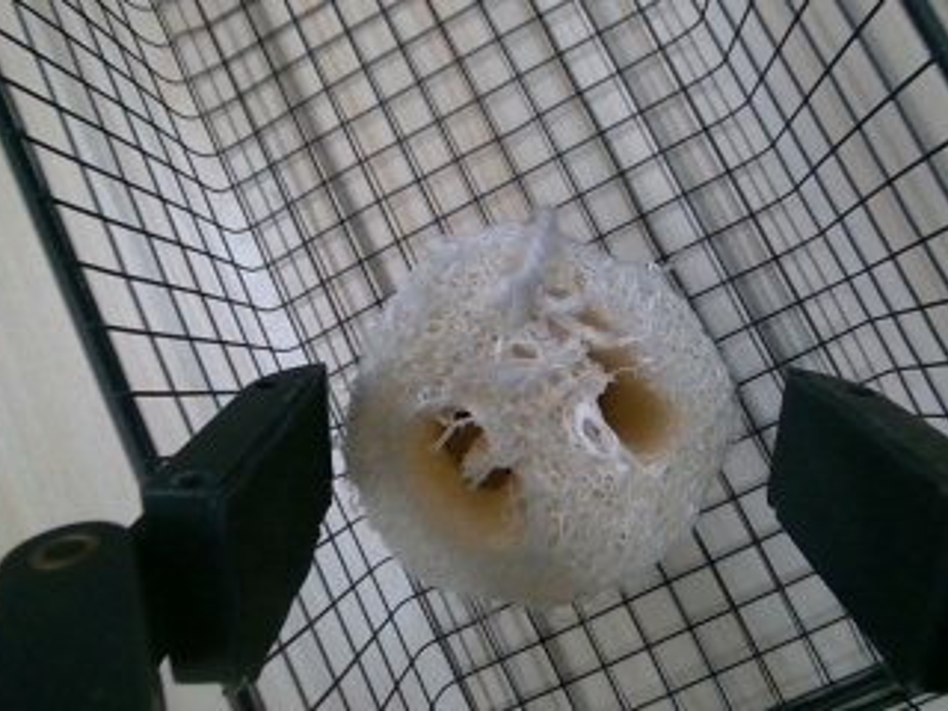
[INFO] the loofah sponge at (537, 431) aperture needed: 6 cm.
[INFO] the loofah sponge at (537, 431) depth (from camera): 9 cm.
